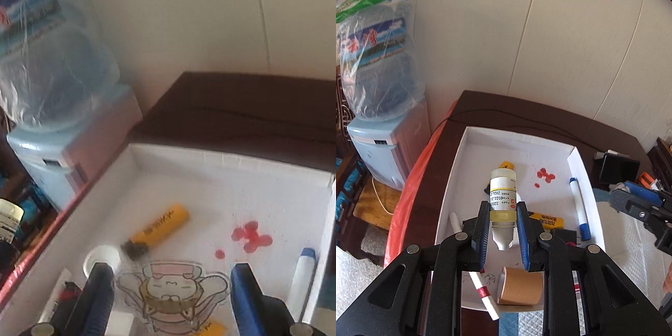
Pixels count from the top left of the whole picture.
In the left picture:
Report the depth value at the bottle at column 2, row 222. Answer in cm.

~18.1 cm

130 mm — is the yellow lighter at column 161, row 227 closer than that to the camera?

no

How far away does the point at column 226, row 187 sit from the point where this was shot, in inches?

~13.8 in

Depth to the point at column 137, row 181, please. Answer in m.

~0.398 m

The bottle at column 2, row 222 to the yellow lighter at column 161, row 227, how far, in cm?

~17.2 cm

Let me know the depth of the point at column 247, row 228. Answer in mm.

~303 mm

